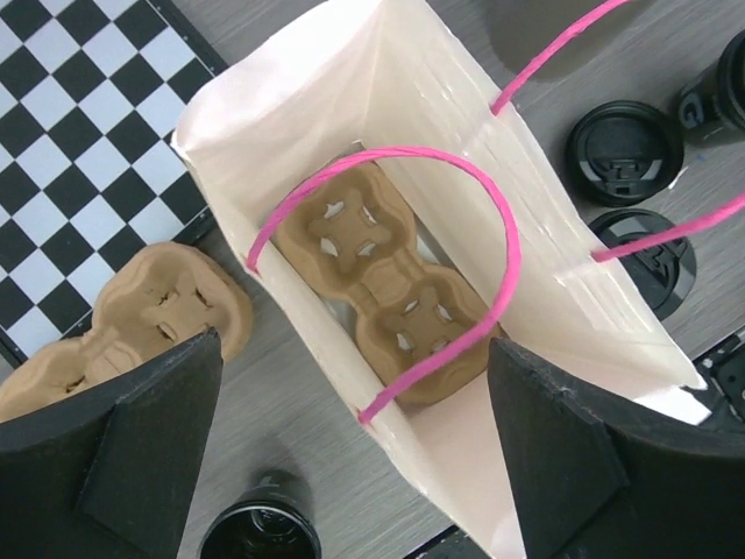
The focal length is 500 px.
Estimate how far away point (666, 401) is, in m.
0.210
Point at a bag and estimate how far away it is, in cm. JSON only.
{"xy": [264, 115], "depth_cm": 22.1}
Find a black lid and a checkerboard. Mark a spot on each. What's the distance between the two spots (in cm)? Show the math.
Black lid: at (624, 154), depth ≈ 44.2 cm
Checkerboard: at (30, 92), depth ≈ 43.7 cm
Offset across the image ≈ 52.6 cm
Depth offset = 44.2 − 43.7 = 0.5 cm
Total distance = √(offset across the image² + depth offset²) = √(52.6² + 0.5²) = 52.6 cm
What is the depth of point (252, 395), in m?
0.462
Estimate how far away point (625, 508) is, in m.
0.073
